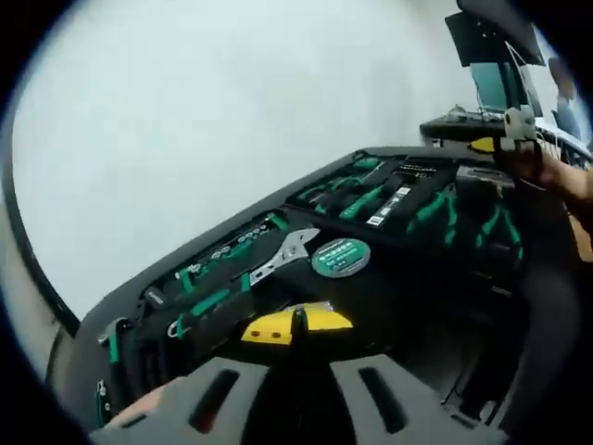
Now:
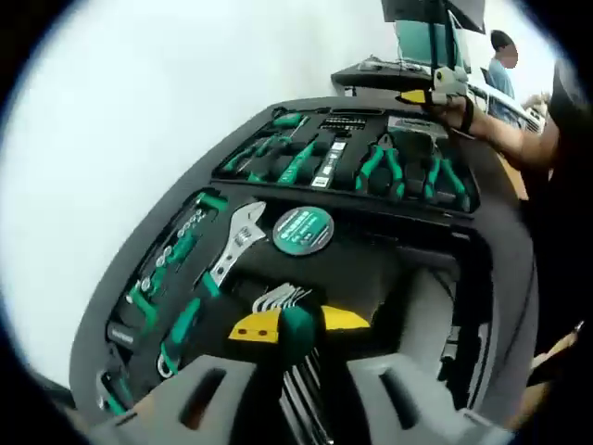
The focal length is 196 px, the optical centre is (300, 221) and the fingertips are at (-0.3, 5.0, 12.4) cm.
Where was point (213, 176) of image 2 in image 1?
[286, 202]
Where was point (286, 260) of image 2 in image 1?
[315, 278]
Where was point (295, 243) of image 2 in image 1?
[328, 266]
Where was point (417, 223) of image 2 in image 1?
[456, 270]
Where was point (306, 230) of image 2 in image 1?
[342, 257]
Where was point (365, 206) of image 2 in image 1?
[406, 246]
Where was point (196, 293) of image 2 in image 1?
[231, 285]
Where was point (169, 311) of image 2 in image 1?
[202, 291]
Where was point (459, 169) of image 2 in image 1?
[518, 219]
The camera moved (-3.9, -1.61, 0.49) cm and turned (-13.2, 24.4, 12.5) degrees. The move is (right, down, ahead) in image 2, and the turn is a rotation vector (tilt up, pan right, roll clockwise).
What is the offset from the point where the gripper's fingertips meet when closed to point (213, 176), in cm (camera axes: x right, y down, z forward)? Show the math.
Same point in image 1: (286, 202)
Lens distortion: too large to triangulate
Estimated depth: about 28.2 cm
Right of the camera: about -13.7 cm
Down from the camera: about -7.1 cm
From the fingertips = (right, down, depth) - fingertips = (-13.7, -7.1, 28.2) - (-0.3, 5.0, 12.4) = (-13.4, -12.1, 15.8) cm
Would the fingertips close on that exact spot? no
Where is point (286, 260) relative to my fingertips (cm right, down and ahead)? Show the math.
Same point in image 1: (315, 278)
Lens distortion: small
Without the rotation = (315, 278) rotated by (13.2, -24.4, -12.5) degrees = (238, 237)
Parallax in x = 238 - 286 = -48 px
Pixels from centre = 238 - 300 = -62 px
Depth = (focal length * move right - pixels from centre * move ahead) / parallax = (196 * (-3.9) - (-62) * 0.49) / (-48) = (-764.4 - (-30.38)) / (-48) = -734.02 / (-48) = 15.3 cm
Right of the camera = (x - centre x) * depth / focal length = (286 - 300) * 15.3 / 196 = -1.1 cm
Down from the camera = (y - centre y) * depth / focal length = (260 - 221) * 15.3 / 196 = 3.0 cm
From the fingertips = (right, down, depth) - fingertips = (-1.1, 3.0, 15.3) - (-0.3, 5.0, 12.4) = (-0.8, -2.0, 2.9) cm
Would the fingertips close on that exact spot? no
